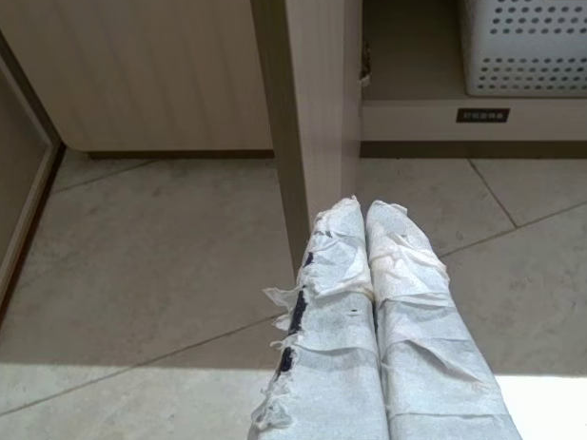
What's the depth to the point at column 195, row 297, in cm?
From the lens, the point at column 195, row 297 is about 82.3 cm away.
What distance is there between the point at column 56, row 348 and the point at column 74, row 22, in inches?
In the real scene, the point at column 56, row 348 and the point at column 74, row 22 are separated by 16.0 in, point to point.
